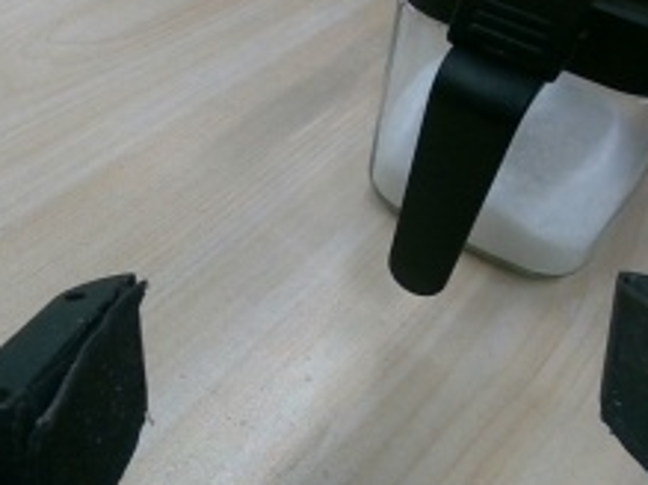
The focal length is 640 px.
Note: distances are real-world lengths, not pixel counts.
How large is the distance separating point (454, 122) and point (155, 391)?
94mm

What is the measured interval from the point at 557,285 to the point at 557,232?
0.02m

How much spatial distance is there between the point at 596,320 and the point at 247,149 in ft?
0.40

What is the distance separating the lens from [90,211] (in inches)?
7.57

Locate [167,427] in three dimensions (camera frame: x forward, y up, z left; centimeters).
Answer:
(15.1, -4.4, 3.7)

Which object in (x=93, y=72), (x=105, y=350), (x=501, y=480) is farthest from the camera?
(x=93, y=72)

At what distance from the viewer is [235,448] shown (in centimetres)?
14.9

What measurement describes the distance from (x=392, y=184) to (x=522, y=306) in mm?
51

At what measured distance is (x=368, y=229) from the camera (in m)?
0.20

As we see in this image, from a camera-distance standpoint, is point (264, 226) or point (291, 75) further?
point (291, 75)

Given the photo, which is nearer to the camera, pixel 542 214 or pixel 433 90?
pixel 433 90

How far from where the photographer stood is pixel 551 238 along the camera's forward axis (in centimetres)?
17.4

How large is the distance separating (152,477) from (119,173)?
100 millimetres

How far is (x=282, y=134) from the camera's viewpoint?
22.2 centimetres

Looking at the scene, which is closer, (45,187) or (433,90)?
(433,90)

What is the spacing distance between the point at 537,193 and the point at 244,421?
0.307ft

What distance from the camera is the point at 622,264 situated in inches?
7.68

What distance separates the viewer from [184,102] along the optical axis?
0.750ft

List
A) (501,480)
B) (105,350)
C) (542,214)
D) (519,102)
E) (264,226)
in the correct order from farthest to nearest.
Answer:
(264,226) → (542,214) → (501,480) → (519,102) → (105,350)

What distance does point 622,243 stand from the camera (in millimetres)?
200

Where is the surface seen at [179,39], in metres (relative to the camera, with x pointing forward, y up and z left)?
(0.253, 0.079, 0.057)

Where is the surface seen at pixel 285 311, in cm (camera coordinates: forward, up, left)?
(17.4, -1.9, 1.0)

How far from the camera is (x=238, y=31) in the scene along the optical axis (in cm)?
26.1
